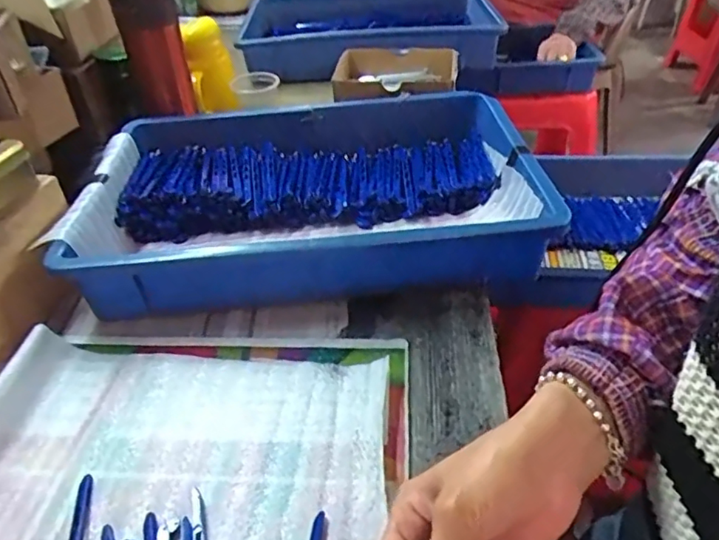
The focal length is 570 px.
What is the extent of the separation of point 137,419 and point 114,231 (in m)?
0.201

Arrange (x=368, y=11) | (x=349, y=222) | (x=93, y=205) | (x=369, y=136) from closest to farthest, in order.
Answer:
(x=93, y=205)
(x=349, y=222)
(x=369, y=136)
(x=368, y=11)

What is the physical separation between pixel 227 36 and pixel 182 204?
0.443 m

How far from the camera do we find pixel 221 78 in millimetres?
804

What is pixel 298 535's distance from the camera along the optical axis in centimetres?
35.3

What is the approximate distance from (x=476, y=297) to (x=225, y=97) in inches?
20.28

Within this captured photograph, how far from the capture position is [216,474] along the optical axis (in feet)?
1.273

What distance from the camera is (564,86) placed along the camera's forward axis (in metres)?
1.206

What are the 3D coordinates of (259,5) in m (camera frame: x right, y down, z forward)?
(-0.181, -0.476, 1.035)

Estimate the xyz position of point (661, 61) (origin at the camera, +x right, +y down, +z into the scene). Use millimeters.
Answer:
(1282, -883, 2437)

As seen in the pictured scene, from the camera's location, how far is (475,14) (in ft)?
3.608

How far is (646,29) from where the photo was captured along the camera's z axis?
2.449 m

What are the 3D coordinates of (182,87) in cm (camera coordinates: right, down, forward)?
(-22.4, -23.1, 73.0)

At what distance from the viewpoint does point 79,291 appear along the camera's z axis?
0.502m

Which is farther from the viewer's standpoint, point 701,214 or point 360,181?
point 360,181

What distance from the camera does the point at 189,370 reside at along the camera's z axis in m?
0.457

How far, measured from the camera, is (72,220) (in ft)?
1.595

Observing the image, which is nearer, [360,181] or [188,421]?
[188,421]

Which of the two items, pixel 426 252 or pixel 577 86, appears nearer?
pixel 426 252

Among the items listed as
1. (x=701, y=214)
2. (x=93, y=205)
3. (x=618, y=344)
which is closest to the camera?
(x=618, y=344)

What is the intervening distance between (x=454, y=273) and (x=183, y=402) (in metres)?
0.259

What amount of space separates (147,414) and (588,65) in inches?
44.60

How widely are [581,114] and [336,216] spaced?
0.850 m
